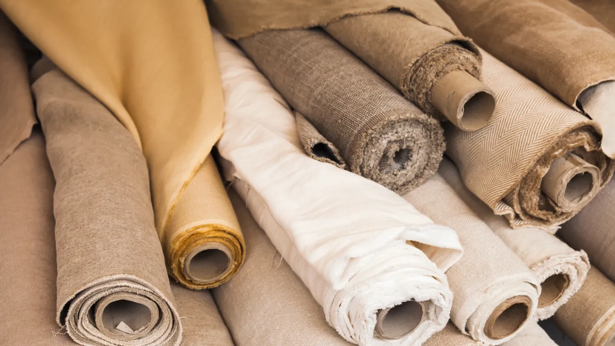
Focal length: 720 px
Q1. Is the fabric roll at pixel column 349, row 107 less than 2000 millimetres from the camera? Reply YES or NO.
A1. YES

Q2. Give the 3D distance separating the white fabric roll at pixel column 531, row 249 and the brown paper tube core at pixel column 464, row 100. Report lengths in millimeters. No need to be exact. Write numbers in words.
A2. two hundred sixty-seven millimetres

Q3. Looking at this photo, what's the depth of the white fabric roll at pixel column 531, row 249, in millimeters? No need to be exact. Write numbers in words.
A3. one thousand one hundred twenty-seven millimetres

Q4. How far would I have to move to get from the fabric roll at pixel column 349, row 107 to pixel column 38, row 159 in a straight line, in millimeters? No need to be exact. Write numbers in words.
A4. five hundred thirty millimetres

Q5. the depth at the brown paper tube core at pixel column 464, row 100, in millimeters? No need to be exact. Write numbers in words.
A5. one thousand fifty-six millimetres

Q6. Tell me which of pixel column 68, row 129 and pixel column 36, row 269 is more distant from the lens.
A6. pixel column 68, row 129

